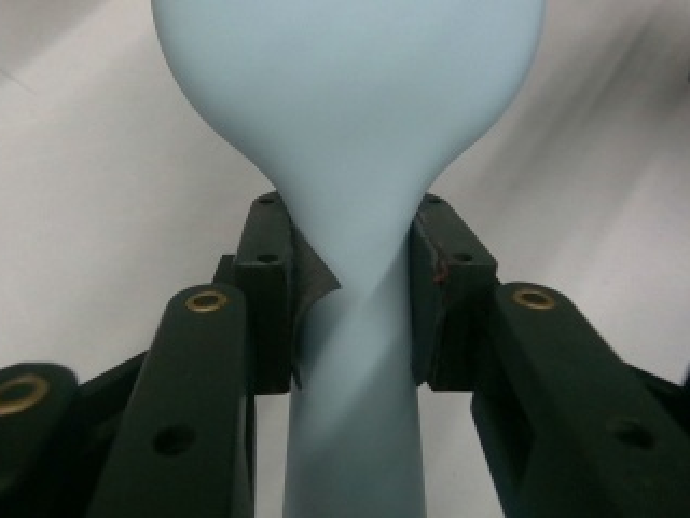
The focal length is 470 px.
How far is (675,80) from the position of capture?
0.213 m

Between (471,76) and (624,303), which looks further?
(624,303)

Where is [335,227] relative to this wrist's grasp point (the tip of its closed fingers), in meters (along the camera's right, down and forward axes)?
(-0.001, -0.001, -0.021)

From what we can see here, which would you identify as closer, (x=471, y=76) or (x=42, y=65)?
(x=471, y=76)

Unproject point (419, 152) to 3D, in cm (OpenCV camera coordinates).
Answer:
(1.3, -1.8, 8.1)

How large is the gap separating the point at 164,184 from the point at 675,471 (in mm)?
167

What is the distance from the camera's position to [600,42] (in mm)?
216

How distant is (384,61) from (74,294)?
0.135 metres

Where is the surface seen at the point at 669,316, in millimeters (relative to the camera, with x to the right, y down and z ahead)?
(118, 21, 175)

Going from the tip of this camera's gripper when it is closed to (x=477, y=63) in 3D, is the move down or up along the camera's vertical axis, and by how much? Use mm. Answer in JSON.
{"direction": "up", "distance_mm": 27}

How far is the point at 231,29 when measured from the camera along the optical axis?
2.76 inches

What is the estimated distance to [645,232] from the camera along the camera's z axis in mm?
186

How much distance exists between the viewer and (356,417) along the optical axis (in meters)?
0.088

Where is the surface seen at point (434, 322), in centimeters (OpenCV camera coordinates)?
(1.5, 1.1, 8.2)

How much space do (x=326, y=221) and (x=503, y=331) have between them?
1.41 inches

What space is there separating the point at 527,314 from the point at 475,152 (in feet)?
0.423

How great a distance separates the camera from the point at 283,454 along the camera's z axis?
0.478 ft

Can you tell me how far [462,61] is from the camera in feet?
0.250

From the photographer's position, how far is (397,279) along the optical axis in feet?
0.315

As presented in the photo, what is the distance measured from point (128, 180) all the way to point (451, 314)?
140mm

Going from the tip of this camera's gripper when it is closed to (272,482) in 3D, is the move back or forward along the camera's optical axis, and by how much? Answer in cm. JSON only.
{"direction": "forward", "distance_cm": 3.4}

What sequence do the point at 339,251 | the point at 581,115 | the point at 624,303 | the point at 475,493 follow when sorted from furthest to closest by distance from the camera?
the point at 581,115 → the point at 624,303 → the point at 475,493 → the point at 339,251

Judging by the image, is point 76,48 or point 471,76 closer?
point 471,76

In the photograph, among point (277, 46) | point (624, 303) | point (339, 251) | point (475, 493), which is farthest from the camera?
point (624, 303)

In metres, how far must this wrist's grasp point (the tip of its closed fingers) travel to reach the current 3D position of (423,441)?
0.081

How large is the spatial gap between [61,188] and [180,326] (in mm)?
133

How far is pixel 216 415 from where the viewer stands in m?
0.053
